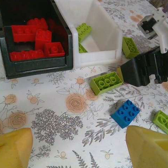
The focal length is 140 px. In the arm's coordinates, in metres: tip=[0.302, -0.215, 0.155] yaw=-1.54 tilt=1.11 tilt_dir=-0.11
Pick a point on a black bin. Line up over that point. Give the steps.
Black bin: at (36, 67)
Where the gripper would land: (55, 161)
Gap right in the image ≈ -0.049 m
Gap up in the image ≈ 0.140 m
Image right, in the arm's axes = (cos(yaw), sin(yaw)) = (cos(-1.54), sin(-1.54)) = (0.031, -1.000)
Image up, in the arm's axes = (-sin(yaw), cos(yaw)) = (1.000, 0.031)
Move = gap right × image right + gap up × image up = -0.049 × (0.031, -1.000) + 0.140 × (1.000, 0.031) = (0.138, 0.053) m
Goal = tip + move = (0.302, -0.215) + (0.138, 0.053) = (0.440, -0.162) m
Length of the move = √(0.138² + 0.053²) = 0.148 m
Already lined up (within 0.02 m)? 0.148 ≥ 0.02, so no
